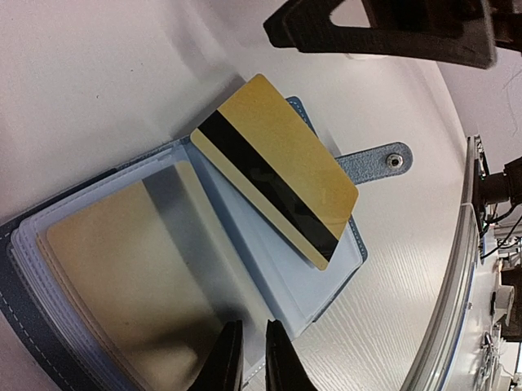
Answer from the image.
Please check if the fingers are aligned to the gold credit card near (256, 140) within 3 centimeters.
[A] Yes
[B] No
B
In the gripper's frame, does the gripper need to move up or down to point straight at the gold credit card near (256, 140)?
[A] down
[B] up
B
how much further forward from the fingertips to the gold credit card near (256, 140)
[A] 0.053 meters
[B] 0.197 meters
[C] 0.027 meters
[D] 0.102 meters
A
